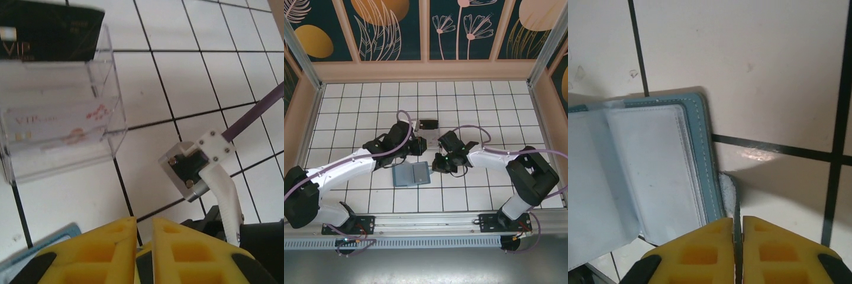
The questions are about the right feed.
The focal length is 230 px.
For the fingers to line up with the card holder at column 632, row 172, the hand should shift 7 cm to the left.
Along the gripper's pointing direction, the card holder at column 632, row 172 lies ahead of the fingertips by 5 cm.
